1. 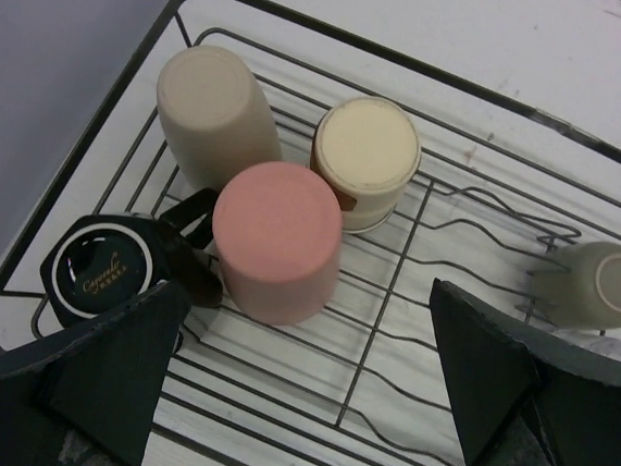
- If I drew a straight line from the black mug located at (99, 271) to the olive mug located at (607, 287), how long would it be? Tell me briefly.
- Roughly 30.6 cm in a straight line.
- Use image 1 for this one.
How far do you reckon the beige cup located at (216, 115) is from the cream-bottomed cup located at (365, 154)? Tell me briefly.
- Roughly 8.7 cm.
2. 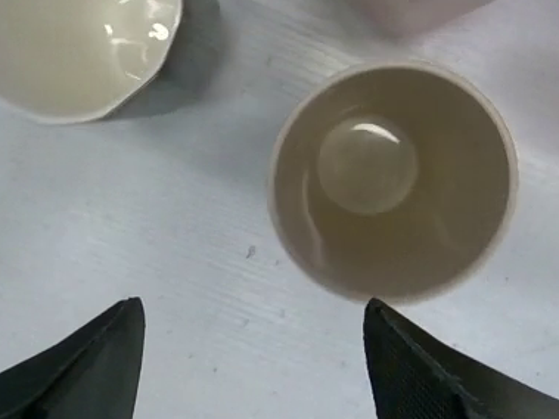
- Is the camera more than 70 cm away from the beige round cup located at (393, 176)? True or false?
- False
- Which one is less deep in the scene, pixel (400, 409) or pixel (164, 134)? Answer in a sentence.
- Pixel (400, 409) is closer.
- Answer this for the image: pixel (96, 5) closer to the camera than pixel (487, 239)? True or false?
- False
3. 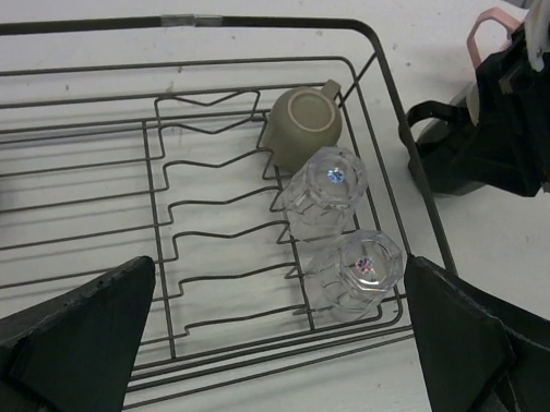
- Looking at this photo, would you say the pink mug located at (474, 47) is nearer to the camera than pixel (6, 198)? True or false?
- False
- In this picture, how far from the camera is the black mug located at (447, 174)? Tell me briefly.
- Estimated at 37.1 cm.
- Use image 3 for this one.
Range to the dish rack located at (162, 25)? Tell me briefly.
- Close to 31.8 cm.
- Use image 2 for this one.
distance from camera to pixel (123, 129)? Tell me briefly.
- Roughly 29.4 cm from the viewpoint.
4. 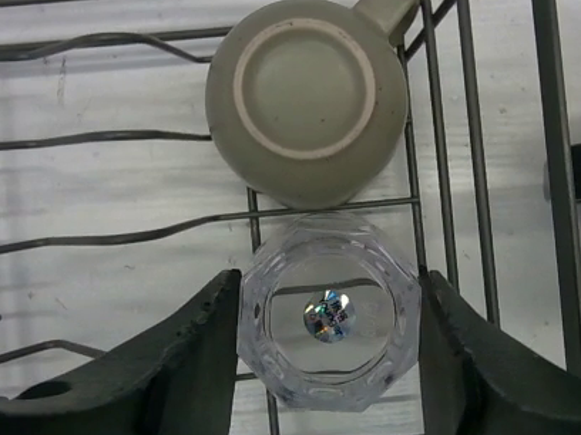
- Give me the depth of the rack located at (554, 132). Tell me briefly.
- Estimated at 11.7 cm.
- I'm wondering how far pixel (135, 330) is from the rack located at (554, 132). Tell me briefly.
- Straight line: 18.4 cm.
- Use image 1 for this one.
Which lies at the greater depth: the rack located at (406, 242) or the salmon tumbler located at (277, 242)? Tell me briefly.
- Farther: the rack
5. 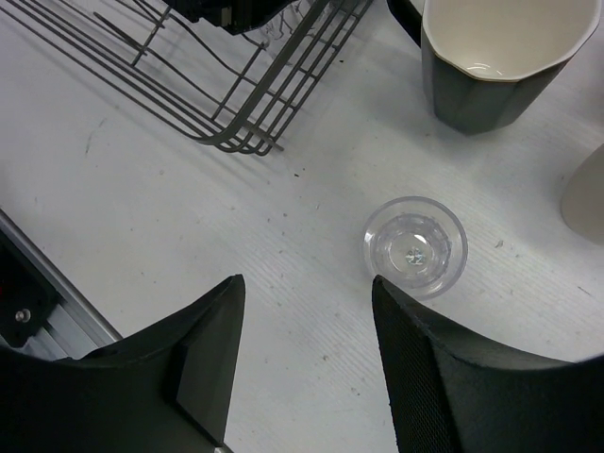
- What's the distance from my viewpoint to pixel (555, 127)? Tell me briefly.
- Somewhere near 27.3 cm.
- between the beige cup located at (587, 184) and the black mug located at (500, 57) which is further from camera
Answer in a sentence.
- The beige cup, it's more distant.
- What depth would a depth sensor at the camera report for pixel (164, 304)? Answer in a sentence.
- It's about 34.2 cm away.
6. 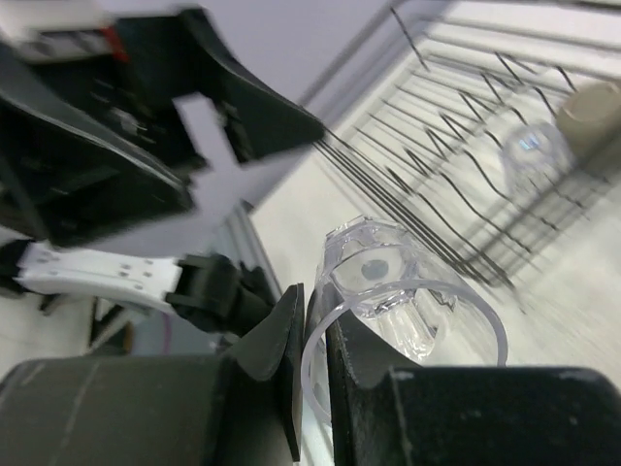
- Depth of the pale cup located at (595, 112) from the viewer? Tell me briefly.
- Maybe 31.2 cm.
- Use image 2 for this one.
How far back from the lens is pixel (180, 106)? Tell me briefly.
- Roughly 29.0 cm from the viewpoint.
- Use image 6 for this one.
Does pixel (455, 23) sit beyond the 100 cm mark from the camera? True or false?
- False
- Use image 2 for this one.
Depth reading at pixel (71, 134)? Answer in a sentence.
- Its depth is about 29.7 cm.
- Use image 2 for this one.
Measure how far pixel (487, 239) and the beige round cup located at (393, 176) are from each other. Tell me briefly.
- Close to 10.1 cm.
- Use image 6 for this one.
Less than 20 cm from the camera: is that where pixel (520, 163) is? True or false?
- False
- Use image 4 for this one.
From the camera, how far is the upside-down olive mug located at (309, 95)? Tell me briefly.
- Maybe 15.5 cm.
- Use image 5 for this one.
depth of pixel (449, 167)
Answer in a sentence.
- It's 29.0 cm away.
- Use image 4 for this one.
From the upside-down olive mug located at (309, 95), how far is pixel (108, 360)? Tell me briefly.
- 8.6 cm
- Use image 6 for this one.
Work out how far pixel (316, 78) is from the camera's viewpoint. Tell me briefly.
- Maybe 67.9 cm.
